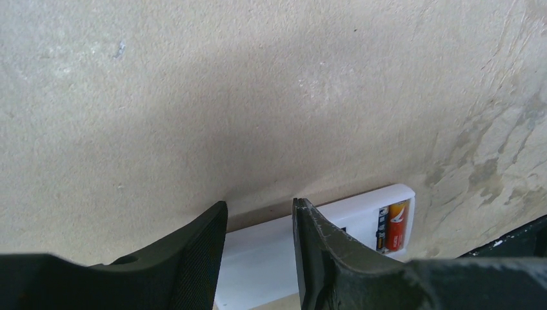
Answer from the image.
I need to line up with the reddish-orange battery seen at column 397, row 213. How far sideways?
right: 0.081 metres

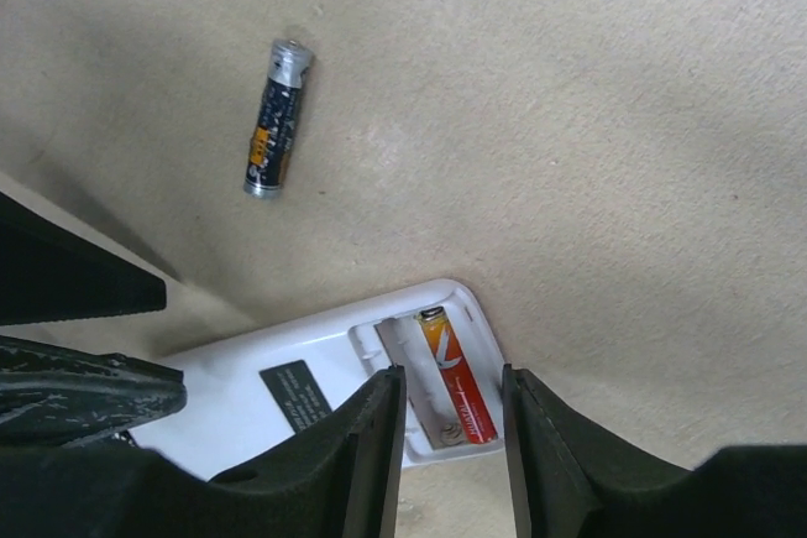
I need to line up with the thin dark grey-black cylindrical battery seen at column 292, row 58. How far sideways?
left: 0.039 metres

